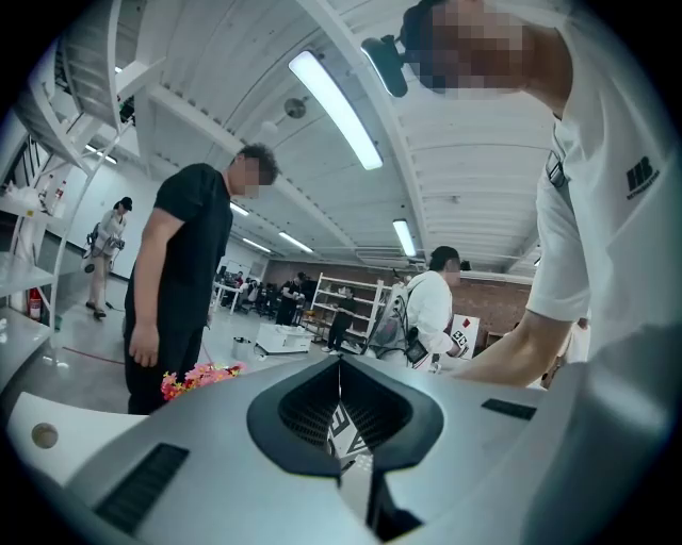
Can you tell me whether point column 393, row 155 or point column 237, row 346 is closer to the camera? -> point column 393, row 155
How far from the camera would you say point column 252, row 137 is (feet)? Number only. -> 5.5
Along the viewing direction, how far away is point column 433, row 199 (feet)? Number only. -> 6.9
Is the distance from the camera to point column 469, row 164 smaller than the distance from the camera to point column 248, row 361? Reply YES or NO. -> YES.
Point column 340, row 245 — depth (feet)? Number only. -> 15.2
